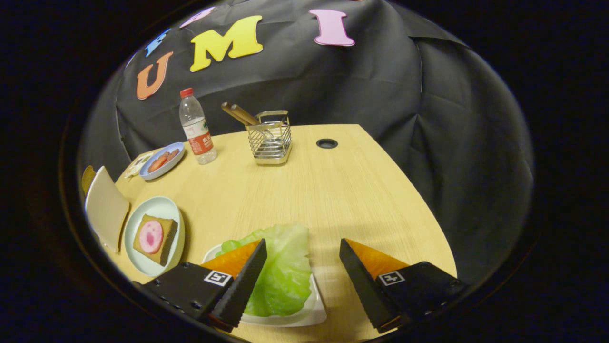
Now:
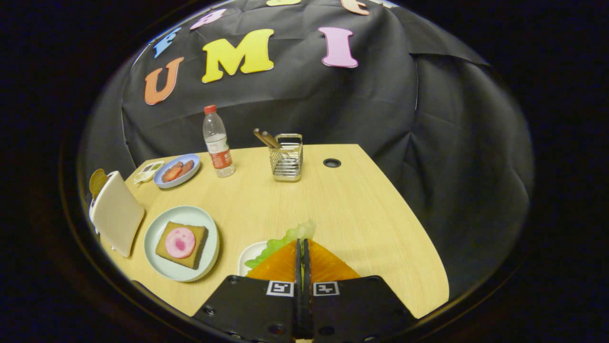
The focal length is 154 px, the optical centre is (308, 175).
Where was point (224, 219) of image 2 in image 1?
[196, 209]
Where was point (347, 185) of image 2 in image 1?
[344, 168]
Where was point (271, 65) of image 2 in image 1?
[260, 48]
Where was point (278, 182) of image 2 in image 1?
[261, 166]
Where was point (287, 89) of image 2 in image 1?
[278, 69]
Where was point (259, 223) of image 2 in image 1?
[230, 215]
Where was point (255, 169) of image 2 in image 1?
[237, 153]
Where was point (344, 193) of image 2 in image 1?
[339, 178]
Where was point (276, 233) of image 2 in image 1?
[249, 226]
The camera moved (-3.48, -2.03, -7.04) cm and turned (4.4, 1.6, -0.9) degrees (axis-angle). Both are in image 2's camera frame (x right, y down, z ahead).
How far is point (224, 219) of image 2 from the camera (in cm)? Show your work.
Same point in image 1: (196, 209)
Lens distortion: too large to triangulate
Depth ≈ 27.3 cm
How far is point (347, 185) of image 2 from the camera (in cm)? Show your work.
Same point in image 1: (344, 168)
Lens distortion: small
Without the rotation = (344, 168) rotated by (-4.4, -1.6, 0.9) degrees = (339, 180)
Shift in x = 339 − 347 = -8 px, too small to triangulate
Depth ≈ 38.7 cm
